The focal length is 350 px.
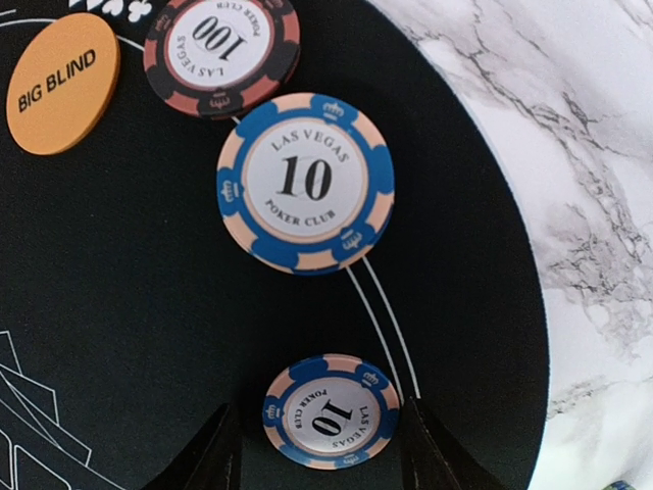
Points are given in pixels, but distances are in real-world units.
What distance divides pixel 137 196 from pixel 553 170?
12.5 centimetres

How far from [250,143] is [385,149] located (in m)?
0.030

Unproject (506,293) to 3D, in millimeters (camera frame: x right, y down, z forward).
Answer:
(56, 15, 93)

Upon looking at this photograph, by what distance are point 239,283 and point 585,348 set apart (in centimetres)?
12.1

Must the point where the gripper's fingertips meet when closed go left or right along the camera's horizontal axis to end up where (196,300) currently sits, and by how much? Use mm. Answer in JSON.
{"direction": "left", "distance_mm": 34}

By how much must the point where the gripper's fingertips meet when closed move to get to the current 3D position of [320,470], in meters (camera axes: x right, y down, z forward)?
(0.000, 0.021, 0.003)

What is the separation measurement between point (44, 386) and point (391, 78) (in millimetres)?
154

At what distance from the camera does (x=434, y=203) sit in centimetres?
9.0

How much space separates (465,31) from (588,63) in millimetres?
52

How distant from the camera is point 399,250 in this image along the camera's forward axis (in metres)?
0.091

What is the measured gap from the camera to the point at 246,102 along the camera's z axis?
0.245 feet

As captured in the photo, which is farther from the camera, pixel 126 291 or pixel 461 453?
pixel 126 291

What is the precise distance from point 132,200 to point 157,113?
0.083ft

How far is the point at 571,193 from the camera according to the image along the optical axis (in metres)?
0.093

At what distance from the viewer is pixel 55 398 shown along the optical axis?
0.310 feet

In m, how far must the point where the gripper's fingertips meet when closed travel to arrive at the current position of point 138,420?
0.060

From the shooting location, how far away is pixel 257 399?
0.309 ft

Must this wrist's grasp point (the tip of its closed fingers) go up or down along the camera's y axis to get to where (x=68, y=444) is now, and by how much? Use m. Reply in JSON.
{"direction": "down", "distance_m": 0.026}

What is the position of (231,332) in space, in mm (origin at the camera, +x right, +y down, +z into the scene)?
(-24, 25, 92)

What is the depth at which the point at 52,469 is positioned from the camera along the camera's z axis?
9.8 cm

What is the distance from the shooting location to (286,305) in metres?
0.092

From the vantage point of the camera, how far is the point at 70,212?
89mm

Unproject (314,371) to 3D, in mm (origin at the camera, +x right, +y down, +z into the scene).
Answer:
(-1, 34, 90)

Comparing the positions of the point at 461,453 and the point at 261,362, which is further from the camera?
the point at 261,362

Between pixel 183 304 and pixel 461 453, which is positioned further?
pixel 183 304
